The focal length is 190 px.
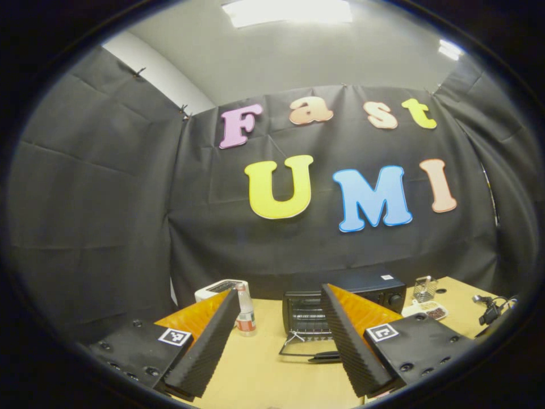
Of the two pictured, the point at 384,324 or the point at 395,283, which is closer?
the point at 384,324

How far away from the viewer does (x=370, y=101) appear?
86.5cm

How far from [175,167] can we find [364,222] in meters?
1.18

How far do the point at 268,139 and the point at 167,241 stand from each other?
874 mm

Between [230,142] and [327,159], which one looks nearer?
[327,159]

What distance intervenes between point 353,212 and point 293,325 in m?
0.59

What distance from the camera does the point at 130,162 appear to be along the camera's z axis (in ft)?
2.44

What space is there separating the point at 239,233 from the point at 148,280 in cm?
57.5

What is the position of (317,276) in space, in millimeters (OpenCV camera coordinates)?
(203, 366, 740)

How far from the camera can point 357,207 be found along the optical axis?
764 mm

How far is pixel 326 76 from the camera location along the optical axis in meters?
1.93

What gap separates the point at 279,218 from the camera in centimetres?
84.7

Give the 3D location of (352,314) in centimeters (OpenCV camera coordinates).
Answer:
(5.1, 7.9, 8.7)

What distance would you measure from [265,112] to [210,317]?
4.032 ft

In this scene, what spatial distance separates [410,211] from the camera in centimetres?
68.0

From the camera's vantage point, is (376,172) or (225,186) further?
(225,186)

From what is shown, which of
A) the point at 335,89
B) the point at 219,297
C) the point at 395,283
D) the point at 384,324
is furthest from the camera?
the point at 335,89

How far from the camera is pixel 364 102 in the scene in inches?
34.39

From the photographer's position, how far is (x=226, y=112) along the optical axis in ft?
3.77

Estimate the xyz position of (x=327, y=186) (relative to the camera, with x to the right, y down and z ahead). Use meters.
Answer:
(0.258, -0.097, 0.825)

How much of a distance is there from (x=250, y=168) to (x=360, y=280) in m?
0.79

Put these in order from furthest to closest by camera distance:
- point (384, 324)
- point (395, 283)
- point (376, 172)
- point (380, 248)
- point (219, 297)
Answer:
point (376, 172) > point (380, 248) > point (395, 283) > point (219, 297) > point (384, 324)

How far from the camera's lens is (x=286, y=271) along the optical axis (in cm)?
78.3
